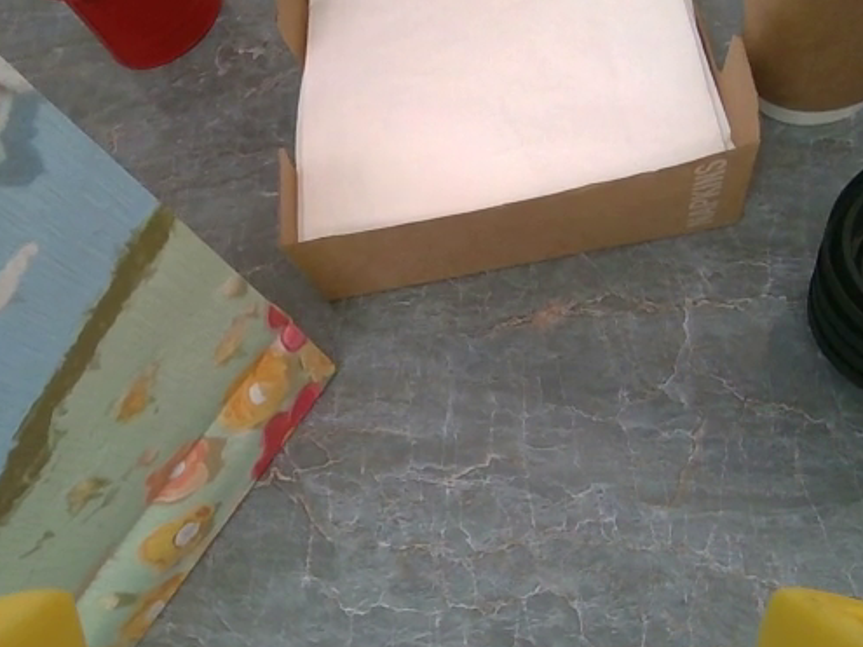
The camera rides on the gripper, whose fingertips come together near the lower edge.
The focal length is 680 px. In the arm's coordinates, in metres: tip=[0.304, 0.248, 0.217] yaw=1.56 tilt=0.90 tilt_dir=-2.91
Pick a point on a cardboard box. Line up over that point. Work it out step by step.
Cardboard box: at (694, 196)
Spot straight below the gripper: (561, 646)
Gap right in the picture ≈ 0.074 m
Gap up in the picture ≈ 0.177 m
Picture right, in the arm's axes = (cos(yaw), sin(yaw)) = (cos(1.56), sin(1.56)) = (0.011, 1.000)
Picture up, in the arm's axes = (-sin(yaw), cos(yaw)) = (-1.000, 0.011)
Move = gap right × picture right + gap up × picture up = 0.074 × (0.011, 1.000) + 0.177 × (-1.000, 0.011) = (-0.176, 0.076) m
New position = tip + move = (0.304, 0.248) + (-0.176, 0.076) = (0.128, 0.324) m
Length of the move = √((-0.176)² + 0.076²) = 0.192 m
Lined up to begin with (within 0.02 m)? 0.192 ≥ 0.02, so no
